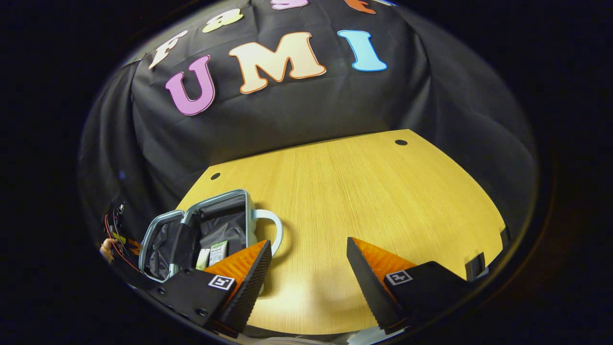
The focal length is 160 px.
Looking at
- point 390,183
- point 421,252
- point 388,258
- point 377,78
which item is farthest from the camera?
point 377,78

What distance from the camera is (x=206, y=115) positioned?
54.2 cm

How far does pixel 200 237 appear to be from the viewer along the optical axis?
33.0 cm

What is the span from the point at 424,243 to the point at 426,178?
0.247m

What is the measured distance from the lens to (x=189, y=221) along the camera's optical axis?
0.335 m

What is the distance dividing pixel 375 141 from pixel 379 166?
216 millimetres

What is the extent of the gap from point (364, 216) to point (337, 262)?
0.468ft

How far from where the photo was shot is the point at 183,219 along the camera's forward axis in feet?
1.048

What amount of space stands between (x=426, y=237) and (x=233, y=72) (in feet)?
2.916

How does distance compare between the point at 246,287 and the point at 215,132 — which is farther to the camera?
the point at 215,132

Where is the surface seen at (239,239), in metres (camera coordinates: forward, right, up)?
(0.330, -0.168, -0.177)

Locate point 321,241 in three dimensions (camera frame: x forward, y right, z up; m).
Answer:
(0.312, 0.033, -0.159)

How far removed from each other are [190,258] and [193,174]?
67.6 cm

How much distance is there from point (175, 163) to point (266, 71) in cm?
76.3

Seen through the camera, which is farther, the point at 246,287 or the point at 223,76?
the point at 223,76

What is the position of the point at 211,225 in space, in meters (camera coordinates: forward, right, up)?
(0.374, -0.283, -0.162)

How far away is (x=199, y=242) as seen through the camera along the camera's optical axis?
31.2cm

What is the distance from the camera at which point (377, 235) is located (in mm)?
286

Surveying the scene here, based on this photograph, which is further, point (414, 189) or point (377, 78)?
point (377, 78)

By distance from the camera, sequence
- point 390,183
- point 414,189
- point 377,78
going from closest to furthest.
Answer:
1. point 414,189
2. point 390,183
3. point 377,78

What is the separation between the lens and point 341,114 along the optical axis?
0.621 m

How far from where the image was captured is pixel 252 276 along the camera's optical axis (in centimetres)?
8.4

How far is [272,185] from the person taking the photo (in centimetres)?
51.4
